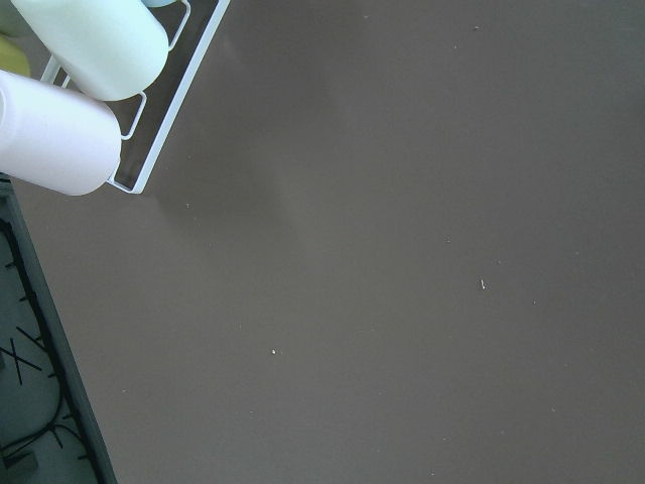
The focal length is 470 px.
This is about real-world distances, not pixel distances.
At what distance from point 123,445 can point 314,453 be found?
0.184 metres

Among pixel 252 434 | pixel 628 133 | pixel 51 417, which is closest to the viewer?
pixel 628 133

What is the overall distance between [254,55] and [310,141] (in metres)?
0.091

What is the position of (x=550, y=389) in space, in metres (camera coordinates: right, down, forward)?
(0.183, 0.117, 0.377)

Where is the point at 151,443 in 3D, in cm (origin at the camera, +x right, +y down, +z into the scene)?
(-16.0, 18.5, 43.7)

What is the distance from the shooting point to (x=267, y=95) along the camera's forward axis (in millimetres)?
409

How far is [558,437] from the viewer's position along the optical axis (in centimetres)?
37.6

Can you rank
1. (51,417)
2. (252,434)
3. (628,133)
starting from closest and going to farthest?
(628,133) < (252,434) < (51,417)

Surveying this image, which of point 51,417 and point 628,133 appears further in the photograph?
point 51,417

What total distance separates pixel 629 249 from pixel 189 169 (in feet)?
1.216

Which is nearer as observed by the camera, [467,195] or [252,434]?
[467,195]

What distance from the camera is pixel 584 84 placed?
14.43 inches

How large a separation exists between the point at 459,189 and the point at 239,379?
253 millimetres

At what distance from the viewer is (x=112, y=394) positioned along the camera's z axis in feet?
1.451

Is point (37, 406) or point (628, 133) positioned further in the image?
point (37, 406)

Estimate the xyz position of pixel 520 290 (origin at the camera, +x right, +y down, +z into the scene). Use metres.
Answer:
(0.159, 0.037, 0.379)

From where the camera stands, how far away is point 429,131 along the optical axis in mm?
387

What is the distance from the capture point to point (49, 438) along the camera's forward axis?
1324 mm

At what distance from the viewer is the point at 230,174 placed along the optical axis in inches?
16.43

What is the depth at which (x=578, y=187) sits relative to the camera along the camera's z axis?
1.211ft

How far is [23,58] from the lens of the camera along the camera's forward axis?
1.180 ft

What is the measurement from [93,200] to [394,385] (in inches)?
12.72

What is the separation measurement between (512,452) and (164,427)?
1.003ft
